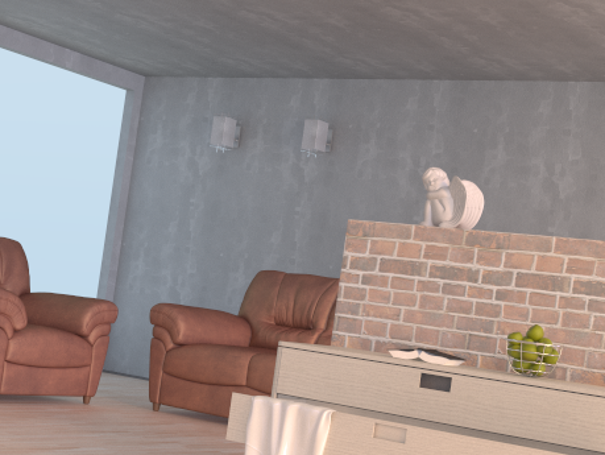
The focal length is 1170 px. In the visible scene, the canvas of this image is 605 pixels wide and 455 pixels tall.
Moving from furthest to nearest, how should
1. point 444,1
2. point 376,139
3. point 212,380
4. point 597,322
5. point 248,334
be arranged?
point 376,139, point 248,334, point 212,380, point 444,1, point 597,322

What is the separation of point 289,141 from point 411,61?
4.91ft

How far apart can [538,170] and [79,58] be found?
3.82 m

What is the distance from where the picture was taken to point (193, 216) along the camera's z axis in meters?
9.49

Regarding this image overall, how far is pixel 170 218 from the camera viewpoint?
31.6 feet

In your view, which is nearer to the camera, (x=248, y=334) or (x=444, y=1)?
(x=444, y=1)

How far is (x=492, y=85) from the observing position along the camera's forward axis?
805 cm

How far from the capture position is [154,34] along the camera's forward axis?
8.35 m

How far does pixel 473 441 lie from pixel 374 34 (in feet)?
15.3

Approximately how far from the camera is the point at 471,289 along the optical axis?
3797 mm

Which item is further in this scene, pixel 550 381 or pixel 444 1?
pixel 444 1

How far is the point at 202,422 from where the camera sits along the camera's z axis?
268 inches

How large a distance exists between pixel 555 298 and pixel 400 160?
4.84 m

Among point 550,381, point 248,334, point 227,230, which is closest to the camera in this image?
point 550,381

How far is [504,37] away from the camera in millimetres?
6869

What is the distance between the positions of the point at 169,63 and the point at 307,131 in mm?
1331

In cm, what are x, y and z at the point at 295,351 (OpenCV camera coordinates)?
(-2, 38, 361)

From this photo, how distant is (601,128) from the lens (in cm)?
751

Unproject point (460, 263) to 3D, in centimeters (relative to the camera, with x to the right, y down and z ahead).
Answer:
(52, 12, 383)

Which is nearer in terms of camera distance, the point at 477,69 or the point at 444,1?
the point at 444,1

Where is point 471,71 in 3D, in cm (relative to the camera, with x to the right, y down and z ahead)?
(114, -105, 789)

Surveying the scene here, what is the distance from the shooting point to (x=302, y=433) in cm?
330

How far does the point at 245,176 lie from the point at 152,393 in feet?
8.41
